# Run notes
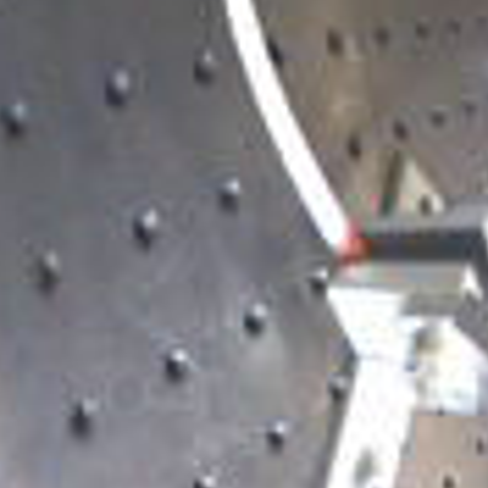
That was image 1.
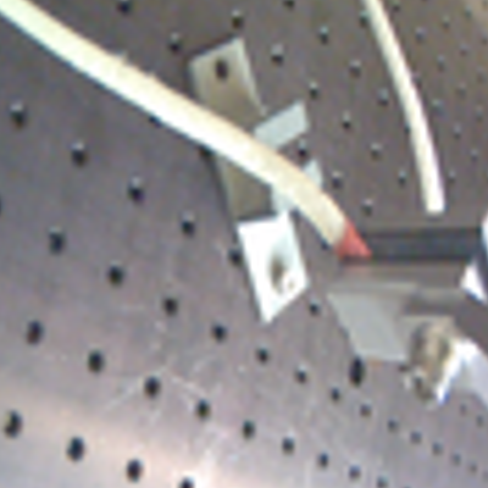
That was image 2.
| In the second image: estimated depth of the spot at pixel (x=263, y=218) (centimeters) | 22.5 |
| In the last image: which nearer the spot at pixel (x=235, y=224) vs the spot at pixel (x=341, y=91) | spot at pixel (x=235, y=224) |
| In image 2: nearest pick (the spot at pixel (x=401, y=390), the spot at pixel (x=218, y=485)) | spot at pixel (x=218, y=485) |
